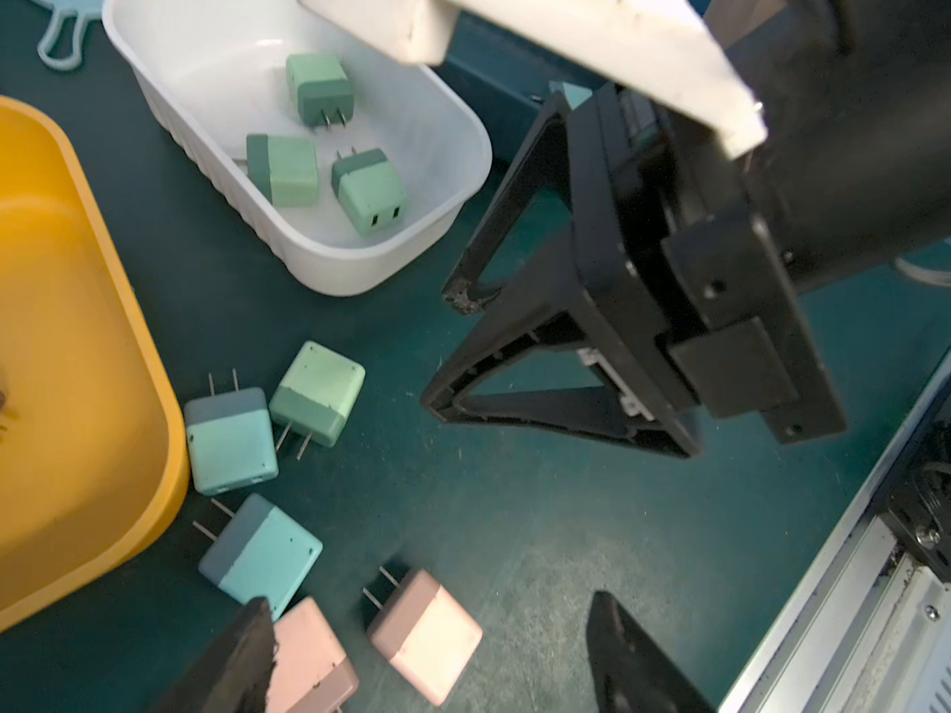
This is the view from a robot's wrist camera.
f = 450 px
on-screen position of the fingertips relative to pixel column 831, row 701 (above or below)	above
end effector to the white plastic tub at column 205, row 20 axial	33 centimetres
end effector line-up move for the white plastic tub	left by 16 centimetres, up by 13 centimetres
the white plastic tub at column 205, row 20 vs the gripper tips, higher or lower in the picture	higher
